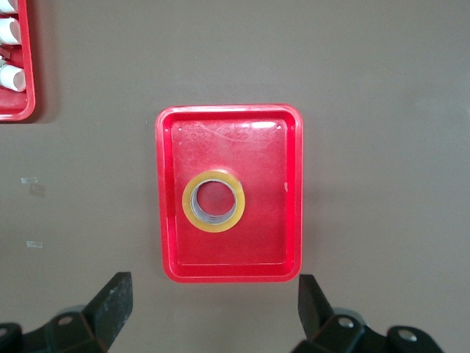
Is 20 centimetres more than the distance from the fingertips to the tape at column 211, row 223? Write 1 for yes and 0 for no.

0

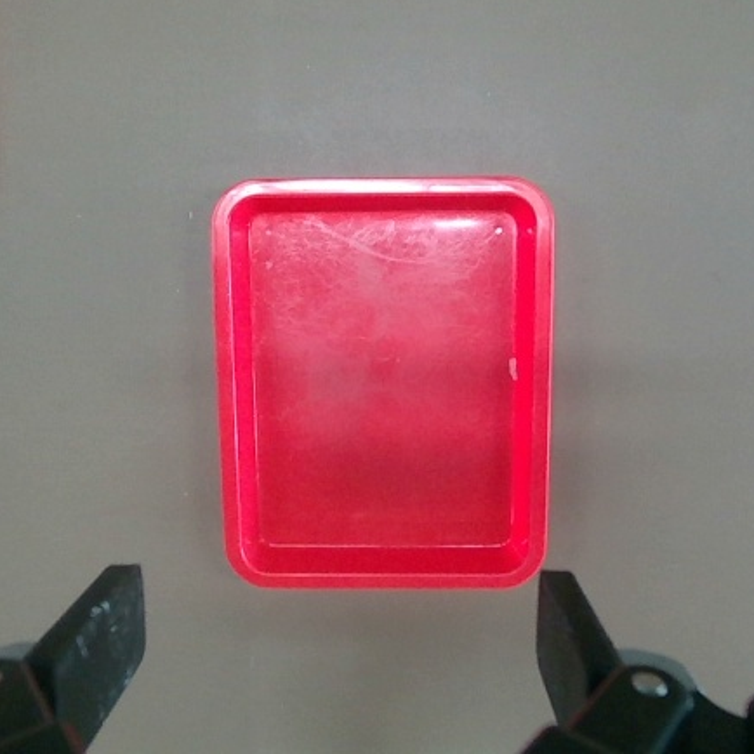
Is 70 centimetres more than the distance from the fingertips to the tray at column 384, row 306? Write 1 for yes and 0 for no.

1

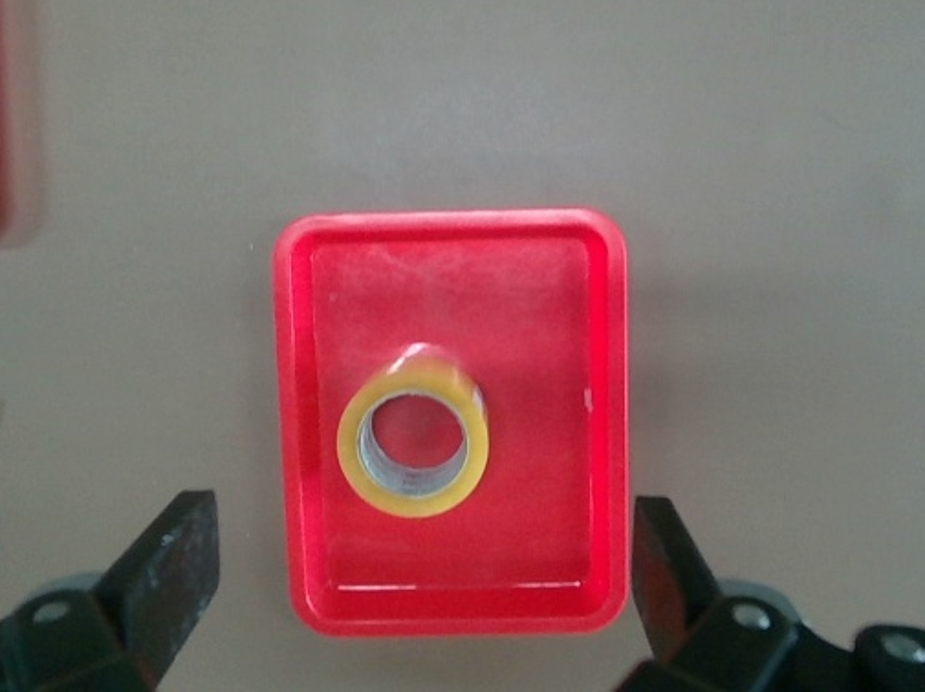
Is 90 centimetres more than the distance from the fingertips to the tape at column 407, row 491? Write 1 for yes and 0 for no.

1

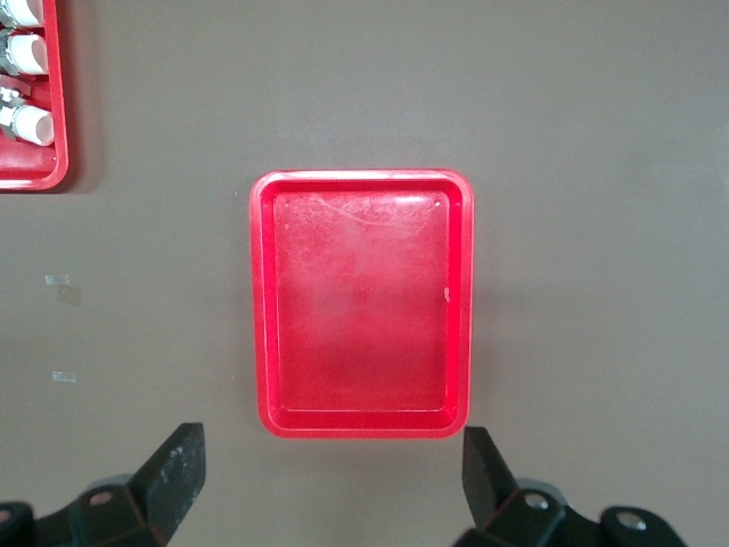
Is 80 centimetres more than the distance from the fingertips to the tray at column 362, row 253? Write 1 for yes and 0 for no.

1

